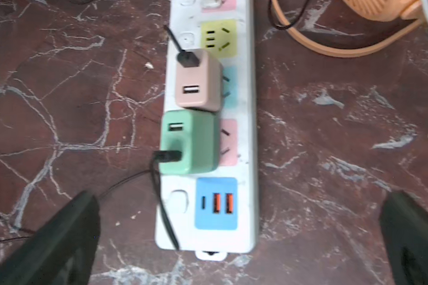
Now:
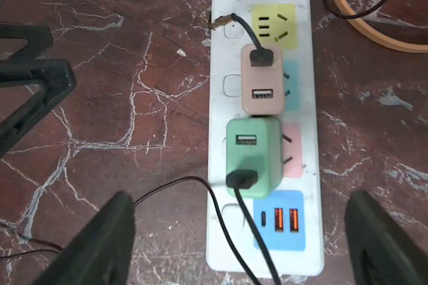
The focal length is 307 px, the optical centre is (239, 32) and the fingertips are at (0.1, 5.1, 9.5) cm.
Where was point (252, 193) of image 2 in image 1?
[177, 171]
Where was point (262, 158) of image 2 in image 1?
[187, 141]
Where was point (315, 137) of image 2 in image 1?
[251, 132]
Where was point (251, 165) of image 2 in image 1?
[177, 147]
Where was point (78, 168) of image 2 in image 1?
[61, 166]
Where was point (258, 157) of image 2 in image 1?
[183, 140]
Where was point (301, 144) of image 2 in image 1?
[237, 137]
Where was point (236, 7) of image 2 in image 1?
[188, 23]
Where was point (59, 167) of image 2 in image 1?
[46, 166]
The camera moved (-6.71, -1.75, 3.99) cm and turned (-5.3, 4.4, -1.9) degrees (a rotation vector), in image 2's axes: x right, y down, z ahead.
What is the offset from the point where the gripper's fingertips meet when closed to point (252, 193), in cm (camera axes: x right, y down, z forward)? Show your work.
In image 1: (177, 171)
Lens distortion: small
With the camera's turn undone = (177, 171) rotated by (5.3, -4.4, 1.9) degrees = (151, 138)
Shift in x = 151 - 252 = -101 px
Pixels from centre = 151 - 239 = -88 px
Depth = (focal length × move right - pixels from centre × move ahead) / shift = (307 × (-6.71) - (-88) × 3.99) / (-101) = (-2059.97 - (-351.12)) / (-101) = -1708.85 / (-101) = 16.9 cm
Right of the camera ≈ 0.7 cm
Down from the camera ≈ 8.3 cm
Offset = (right, down, depth) - fingertips = (0.7, 8.3, 16.9) - (0.1, 5.1, 9.5) = (0.6, 3.2, 7.4) cm
Would closing now pinch that exact spot? no
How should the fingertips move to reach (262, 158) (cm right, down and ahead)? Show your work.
In image 1: (187, 141)
Lens distortion: small
With the camera's turn undone = (187, 141) rotated by (5.3, -4.4, 1.9) degrees = (161, 109)
Shift in x = 161 - 262 = -101 px
Pixels from centre = 161 - 239 = -78 px
Depth = (focal length × move right - pixels from centre × move ahead) / shift = (307 × (-6.71) - (-78) × 3.99) / (-101) = (-2059.97 - (-311.22)) / (-101) = -1748.75 / (-101) = 17.3 cm
Right of the camera ≈ 1.3 cm
Down from the camera ≈ 6.6 cm
Offset = (right, down, depth) - fingertips = (1.3, 6.6, 17.3) - (0.1, 5.1, 9.5) = (1.2, 1.5, 7.8) cm
Would closing now pinch that exact spot? no
